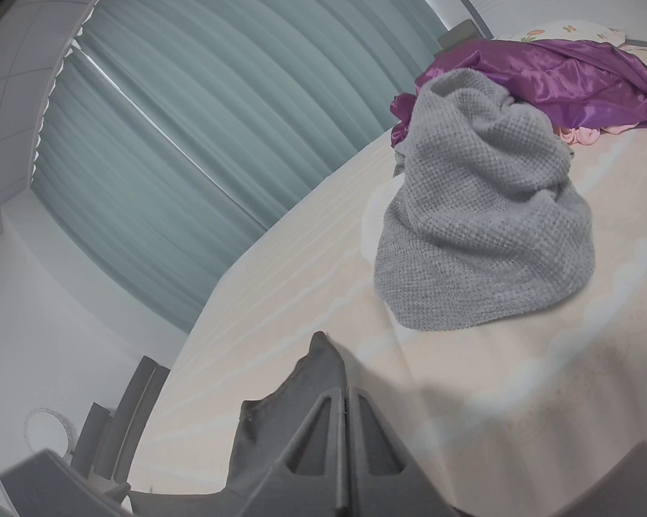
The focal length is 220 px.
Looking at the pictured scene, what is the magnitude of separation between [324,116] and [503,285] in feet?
4.52

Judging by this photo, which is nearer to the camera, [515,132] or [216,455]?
[515,132]

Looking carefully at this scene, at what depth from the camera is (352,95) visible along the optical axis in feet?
3.60

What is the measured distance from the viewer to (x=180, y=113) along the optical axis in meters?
1.13

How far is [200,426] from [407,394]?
349mm

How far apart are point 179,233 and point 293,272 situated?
66.12 inches

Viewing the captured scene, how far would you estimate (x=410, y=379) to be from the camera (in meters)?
0.12

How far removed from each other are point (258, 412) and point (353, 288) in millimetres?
160

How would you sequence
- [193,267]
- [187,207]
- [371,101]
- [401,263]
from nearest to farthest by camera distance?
1. [401,263]
2. [371,101]
3. [187,207]
4. [193,267]

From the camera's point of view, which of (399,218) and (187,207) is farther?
(187,207)

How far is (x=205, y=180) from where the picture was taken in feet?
4.53

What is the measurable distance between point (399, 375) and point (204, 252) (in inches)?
74.05

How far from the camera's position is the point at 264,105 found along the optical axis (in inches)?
44.69

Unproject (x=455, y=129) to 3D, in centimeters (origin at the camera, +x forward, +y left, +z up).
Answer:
(9.9, -7.1, 7.4)

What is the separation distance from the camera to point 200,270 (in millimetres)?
1795

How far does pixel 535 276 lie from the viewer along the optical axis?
0.07m

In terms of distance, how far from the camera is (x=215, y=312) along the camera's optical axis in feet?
2.42

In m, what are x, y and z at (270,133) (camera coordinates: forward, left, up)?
(1.220, 0.326, 0.764)

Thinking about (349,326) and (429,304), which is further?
(349,326)

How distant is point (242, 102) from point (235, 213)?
73.3cm

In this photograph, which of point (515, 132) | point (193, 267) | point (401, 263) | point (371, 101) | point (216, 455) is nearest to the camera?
point (515, 132)

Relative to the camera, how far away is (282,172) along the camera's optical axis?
133.5 centimetres

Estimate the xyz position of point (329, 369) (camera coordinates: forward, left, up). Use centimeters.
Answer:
(15.0, -0.4, -8.4)
